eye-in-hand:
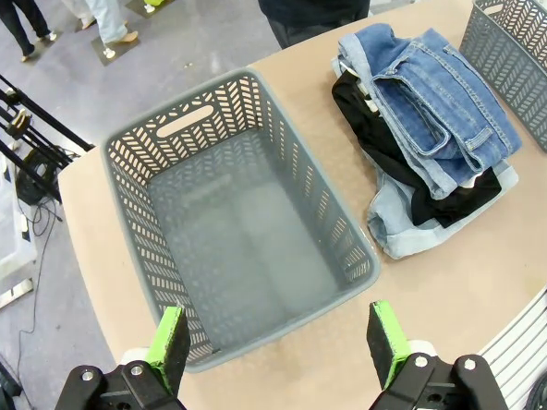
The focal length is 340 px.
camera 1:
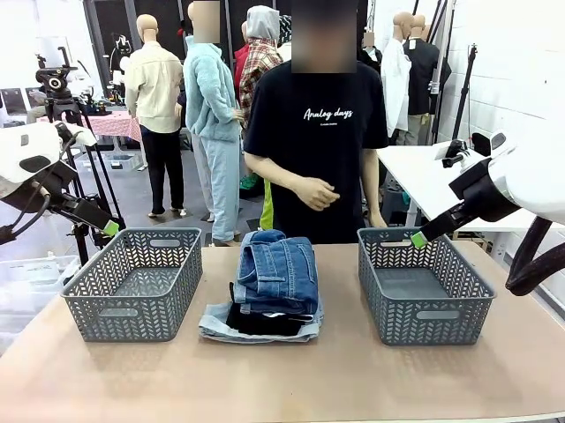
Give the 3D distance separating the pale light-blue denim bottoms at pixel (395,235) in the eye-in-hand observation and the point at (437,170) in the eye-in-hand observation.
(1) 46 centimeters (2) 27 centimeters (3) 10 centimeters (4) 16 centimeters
3
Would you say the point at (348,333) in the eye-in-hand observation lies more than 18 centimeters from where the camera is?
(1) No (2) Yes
2
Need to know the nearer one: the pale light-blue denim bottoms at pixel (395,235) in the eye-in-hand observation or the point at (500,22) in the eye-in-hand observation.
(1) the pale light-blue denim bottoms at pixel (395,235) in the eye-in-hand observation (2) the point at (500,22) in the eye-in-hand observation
1
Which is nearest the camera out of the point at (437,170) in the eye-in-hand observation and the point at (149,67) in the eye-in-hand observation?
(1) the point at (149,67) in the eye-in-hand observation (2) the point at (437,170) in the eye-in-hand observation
2
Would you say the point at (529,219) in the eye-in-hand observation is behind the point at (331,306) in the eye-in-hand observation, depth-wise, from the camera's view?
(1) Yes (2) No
1
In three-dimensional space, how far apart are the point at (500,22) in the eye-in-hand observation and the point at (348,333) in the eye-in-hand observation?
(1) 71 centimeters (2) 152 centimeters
1
